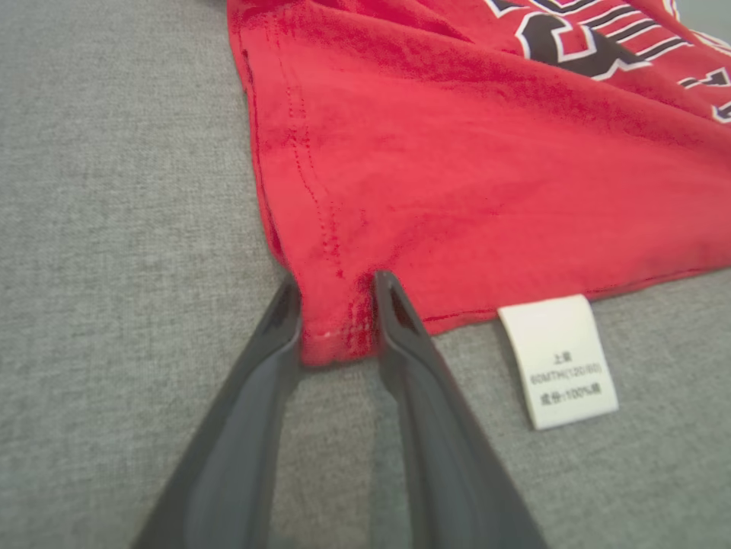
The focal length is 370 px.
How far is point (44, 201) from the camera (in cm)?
10.7
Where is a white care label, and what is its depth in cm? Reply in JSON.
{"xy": [550, 326], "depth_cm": 10.1}
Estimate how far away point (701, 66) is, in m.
0.19
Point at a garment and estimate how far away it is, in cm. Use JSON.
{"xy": [523, 151], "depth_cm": 14.1}
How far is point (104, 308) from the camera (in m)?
0.09
